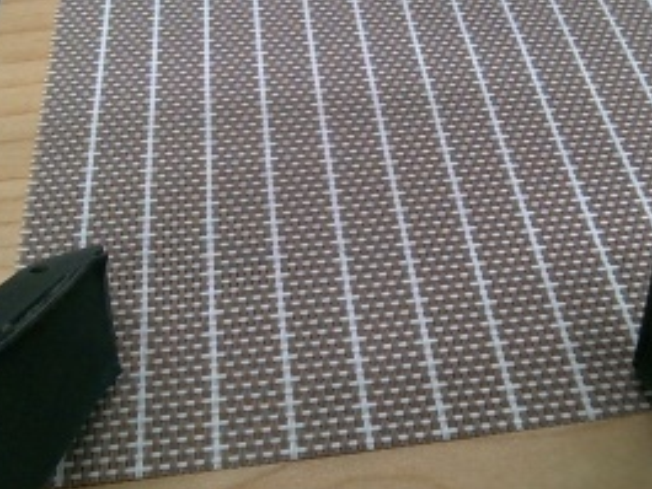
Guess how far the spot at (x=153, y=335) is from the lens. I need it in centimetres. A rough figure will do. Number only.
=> 10
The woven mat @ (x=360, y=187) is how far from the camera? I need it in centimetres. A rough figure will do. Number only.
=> 11
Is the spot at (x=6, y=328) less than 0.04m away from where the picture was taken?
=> no
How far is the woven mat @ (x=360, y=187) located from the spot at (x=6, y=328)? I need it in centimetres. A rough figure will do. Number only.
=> 7
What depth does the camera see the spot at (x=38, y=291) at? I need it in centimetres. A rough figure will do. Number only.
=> 7
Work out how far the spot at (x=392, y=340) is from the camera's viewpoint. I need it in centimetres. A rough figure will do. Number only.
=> 10
